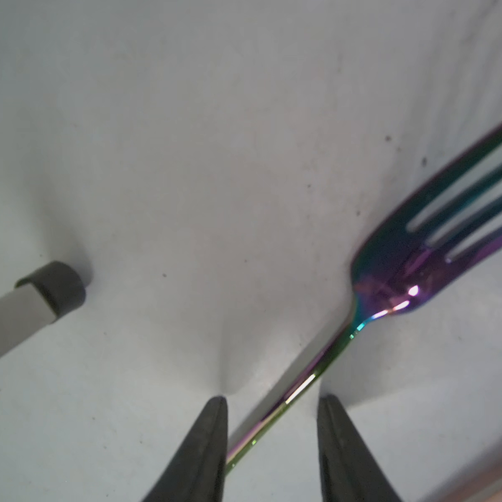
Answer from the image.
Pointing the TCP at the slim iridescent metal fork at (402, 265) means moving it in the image up.
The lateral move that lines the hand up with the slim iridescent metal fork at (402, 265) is three centimetres right.
